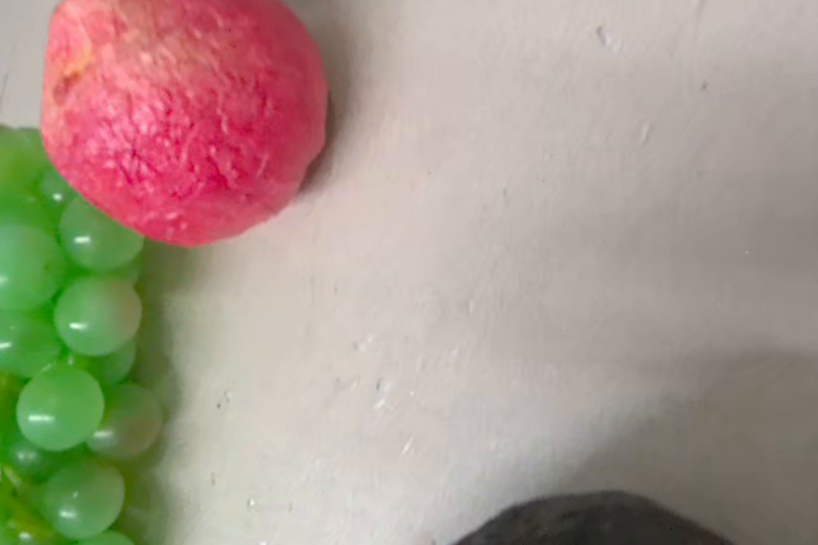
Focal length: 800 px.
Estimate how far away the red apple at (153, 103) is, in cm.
15.7
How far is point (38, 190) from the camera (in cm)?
19.4
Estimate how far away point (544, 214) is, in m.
0.161
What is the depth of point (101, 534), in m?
0.200
